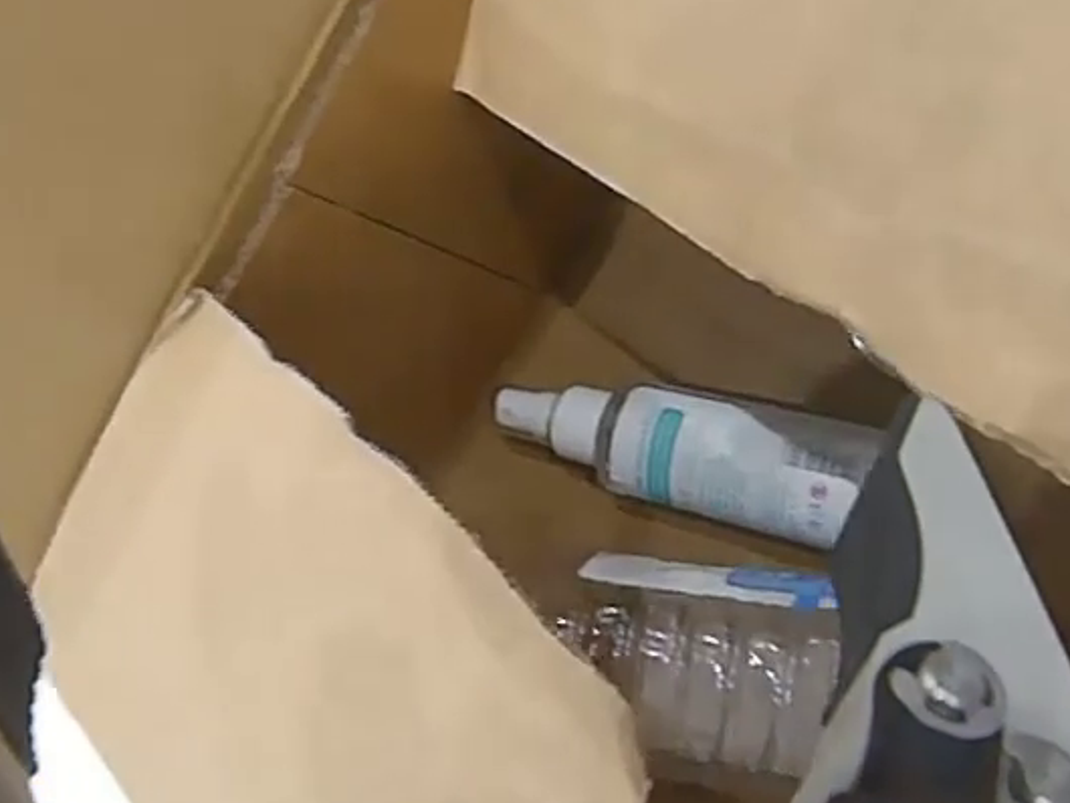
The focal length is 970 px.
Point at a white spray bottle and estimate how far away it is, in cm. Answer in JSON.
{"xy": [685, 440], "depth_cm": 30.2}
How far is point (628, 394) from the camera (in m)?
0.321
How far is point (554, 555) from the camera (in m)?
0.357
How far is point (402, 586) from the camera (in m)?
0.199
